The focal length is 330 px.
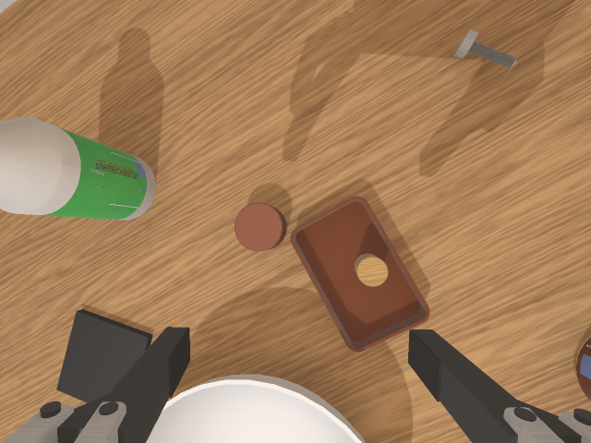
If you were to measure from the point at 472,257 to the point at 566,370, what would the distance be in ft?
0.335

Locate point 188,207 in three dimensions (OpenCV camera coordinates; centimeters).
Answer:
(-10.0, -1.3, 29.9)

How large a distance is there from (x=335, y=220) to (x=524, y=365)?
177mm

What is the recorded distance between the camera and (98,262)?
0.308m

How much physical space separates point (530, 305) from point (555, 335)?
0.027 metres

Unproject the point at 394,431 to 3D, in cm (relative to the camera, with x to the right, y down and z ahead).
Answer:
(7.8, 16.8, 27.2)

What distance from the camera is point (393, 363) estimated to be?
27.4 centimetres

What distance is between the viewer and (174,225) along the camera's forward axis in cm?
30.0

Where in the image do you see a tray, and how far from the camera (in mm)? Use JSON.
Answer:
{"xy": [340, 281], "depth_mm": 278}

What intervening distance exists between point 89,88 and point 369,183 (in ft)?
0.948

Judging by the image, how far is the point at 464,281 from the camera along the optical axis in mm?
270

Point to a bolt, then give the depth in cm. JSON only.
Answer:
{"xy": [483, 51], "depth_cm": 26.2}

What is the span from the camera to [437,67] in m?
0.278

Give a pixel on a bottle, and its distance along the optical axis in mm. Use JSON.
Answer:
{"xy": [35, 168], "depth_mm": 185}

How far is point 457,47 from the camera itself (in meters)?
0.276

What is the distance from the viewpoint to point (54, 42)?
323 millimetres

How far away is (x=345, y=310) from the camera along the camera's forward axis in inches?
10.89

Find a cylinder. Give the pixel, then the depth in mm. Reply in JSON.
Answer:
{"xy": [370, 269], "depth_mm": 240}

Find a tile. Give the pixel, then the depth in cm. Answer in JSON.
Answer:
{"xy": [99, 355], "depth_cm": 29.6}
